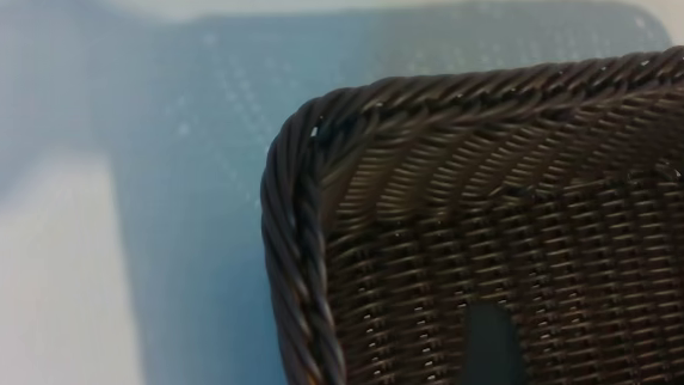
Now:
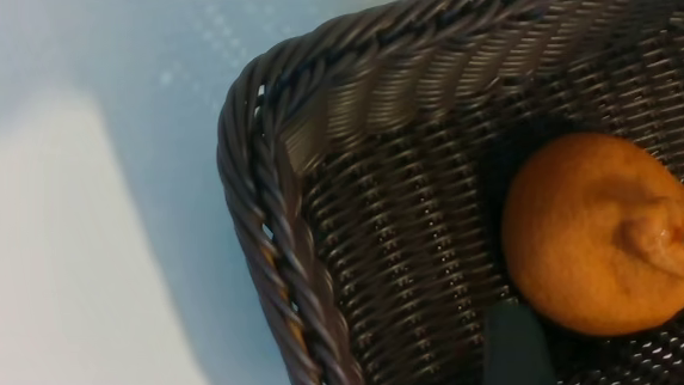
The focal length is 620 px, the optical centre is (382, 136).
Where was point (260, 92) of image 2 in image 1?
[313, 133]
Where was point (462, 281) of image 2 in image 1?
out of view
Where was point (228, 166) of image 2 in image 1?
[273, 196]
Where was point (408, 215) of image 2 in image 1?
[401, 309]
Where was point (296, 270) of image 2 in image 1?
[325, 318]
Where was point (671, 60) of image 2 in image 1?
[654, 202]
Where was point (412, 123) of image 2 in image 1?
[416, 217]
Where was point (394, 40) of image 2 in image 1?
[442, 109]
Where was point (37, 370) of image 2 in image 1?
out of view
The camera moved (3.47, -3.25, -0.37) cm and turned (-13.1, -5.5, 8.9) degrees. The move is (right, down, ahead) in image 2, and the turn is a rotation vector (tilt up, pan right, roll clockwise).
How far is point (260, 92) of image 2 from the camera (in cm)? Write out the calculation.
Match in image 1: (313, 133)
Lens distortion: small
With the camera's turn undone = (313, 133) rotated by (13.1, 5.5, -8.9) degrees = (361, -4)
Parallax in x = 361 - 260 = 101 px
Pixels from centre = 361 - 382 = -21 px
Depth = (focal length × move right - pixels from centre × move ahead) / parallax = (620 × 3.47 - (-21) × (-0.37)) / 101 = (2151.4 - 7.77) / 101 = 2143.63 / 101 = 21.2 cm
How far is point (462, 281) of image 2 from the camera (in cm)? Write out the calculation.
Match in image 1: out of view, so can't triangulate
Depth ≈ 34.6 cm
